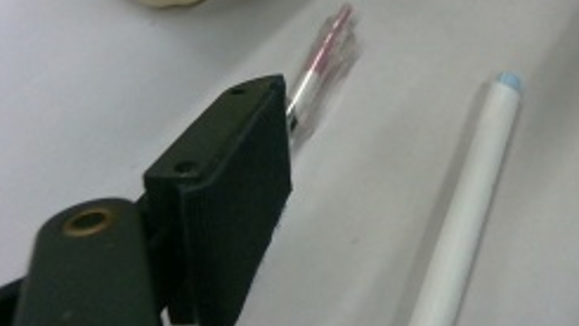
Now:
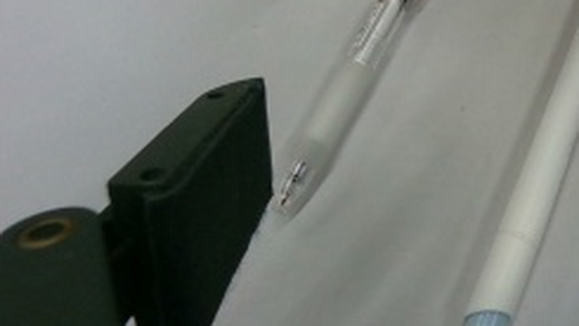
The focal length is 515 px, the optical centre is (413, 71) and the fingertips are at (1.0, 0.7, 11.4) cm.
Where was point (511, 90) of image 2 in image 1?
[406, 214]
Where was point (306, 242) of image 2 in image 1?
out of view
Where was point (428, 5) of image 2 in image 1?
[320, 127]
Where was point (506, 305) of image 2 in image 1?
out of view
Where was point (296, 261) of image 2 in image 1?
out of view
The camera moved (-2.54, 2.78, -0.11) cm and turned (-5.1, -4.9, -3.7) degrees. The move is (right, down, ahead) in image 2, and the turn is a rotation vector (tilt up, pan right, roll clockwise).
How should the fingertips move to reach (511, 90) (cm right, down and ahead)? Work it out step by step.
Match in image 1: (406, 214)
Lens distortion: small
Without the rotation = (406, 214) rotated by (5.1, 4.9, 3.7) degrees = (442, 167)
Disparity in y = 167 - 90 = 77 px
Pixels from centre = 167 - 71 = 96 px
Depth = (focal length · move down - pixels from centre · move ahead) / disparity = (515 · 2.78 - 96 · (-0.11)) / 77 = (1431.7 - (-10.56)) / 77 = 1442.26 / 77 = 18.7 cm
Right of the camera = (x - centre x) · depth / focal length = (511 - 413) · 18.7 / 515 = 3.6 cm
Down from the camera = (y - centre y) · depth / focal length = (90 - 71) · 18.7 / 515 = 0.7 cm
Offset = (right, down, depth) - fingertips = (3.6, 0.7, 18.7) - (1.0, 0.7, 11.4) = (2.6, 0.0, 7.3) cm
Between the fingers? no
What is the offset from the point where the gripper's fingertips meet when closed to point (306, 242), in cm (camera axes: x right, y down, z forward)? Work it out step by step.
Match in image 1: out of view, so can't triangulate
Estimated depth ≈ 15.7 cm
Right of the camera = (x - centre x) · depth / focal length = (306 - 413) · 15.7 / 515 = -3.3 cm
Down from the camera = (y - centre y) · depth / focal length = (242 - 71) · 15.7 / 515 = 5.2 cm
Offset = (right, down, depth) - fingertips = (-3.3, 5.2, 15.7) - (1.0, 0.7, 11.4) = (-4.3, 4.5, 4.3) cm
Between the fingers? no
